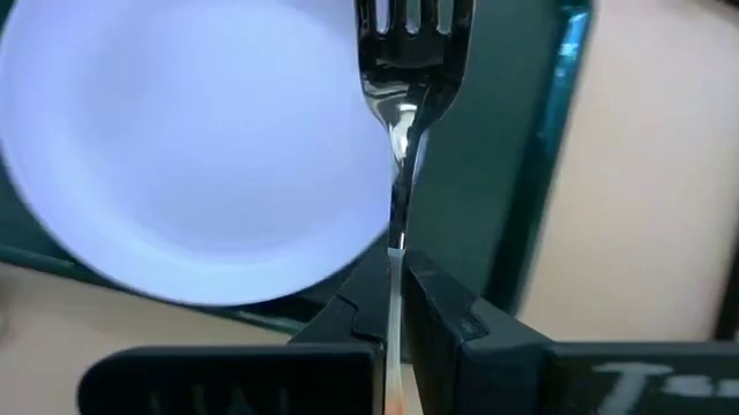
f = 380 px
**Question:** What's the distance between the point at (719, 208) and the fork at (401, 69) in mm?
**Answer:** 407 mm

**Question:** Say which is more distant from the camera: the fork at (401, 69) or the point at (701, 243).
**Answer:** The point at (701, 243)

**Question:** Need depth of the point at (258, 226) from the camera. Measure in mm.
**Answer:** 259 mm

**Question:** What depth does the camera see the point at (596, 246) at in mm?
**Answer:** 322 mm

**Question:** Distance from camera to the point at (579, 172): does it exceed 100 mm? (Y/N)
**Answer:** Y

